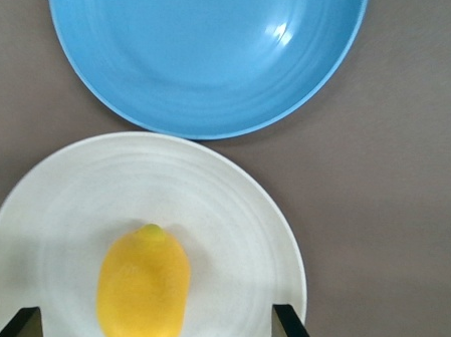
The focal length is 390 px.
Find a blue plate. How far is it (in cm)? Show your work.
Pixel: (204, 33)
Opposite edges: (57, 34), (356, 34)
Size in the image = 356 - 57 = 299 px
Actual size ≈ 18.6 cm
Depth = focal length · actual size / size in the image = 390 · 18.6 / 299 = 24.3 cm
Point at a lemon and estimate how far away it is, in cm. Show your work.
Pixel: (144, 280)
Opposite edges: (98, 283), (186, 299)
Size in the image = √((186 - 98)² + (299 - 283)²) = 89 px
Actual size ≈ 5.7 cm
Depth = focal length · actual size / size in the image = 390 · 5.7 / 89 = 25.0 cm
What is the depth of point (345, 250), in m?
0.274
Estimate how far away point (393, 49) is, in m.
0.252
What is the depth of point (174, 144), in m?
0.250
